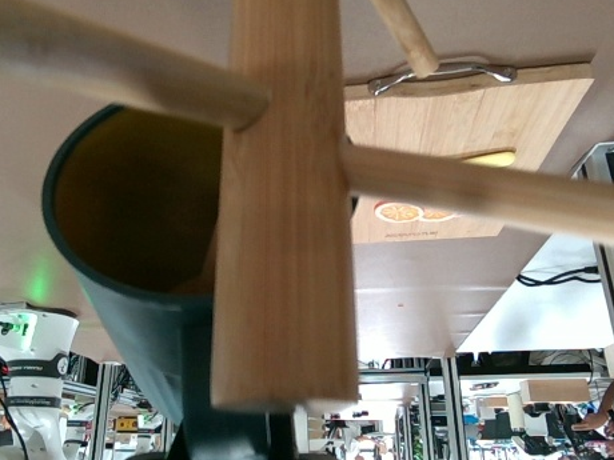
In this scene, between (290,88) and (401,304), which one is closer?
(290,88)

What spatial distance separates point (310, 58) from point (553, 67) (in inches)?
16.00

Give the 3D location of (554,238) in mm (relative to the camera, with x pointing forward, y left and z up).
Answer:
(786, -364, -13)

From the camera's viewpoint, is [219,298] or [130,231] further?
[130,231]

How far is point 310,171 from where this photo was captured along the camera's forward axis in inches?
3.54

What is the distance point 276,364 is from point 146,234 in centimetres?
11.0

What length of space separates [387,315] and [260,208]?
1.134 m

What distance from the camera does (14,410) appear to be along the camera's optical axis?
105.1 centimetres

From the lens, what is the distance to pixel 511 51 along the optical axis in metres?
0.426

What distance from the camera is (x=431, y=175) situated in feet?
0.291

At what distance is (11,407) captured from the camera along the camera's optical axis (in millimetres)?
1052

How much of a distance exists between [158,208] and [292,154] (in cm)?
9.5

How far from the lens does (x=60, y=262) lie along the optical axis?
830 millimetres

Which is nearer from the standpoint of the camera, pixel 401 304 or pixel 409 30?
pixel 409 30

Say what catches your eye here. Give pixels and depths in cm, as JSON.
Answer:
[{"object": "post", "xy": [286, 170], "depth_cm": 8.9}]

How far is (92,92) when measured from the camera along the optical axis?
7.1 centimetres

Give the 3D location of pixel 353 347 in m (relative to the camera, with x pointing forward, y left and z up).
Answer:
(0.083, -0.007, -0.019)

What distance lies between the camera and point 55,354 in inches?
43.81
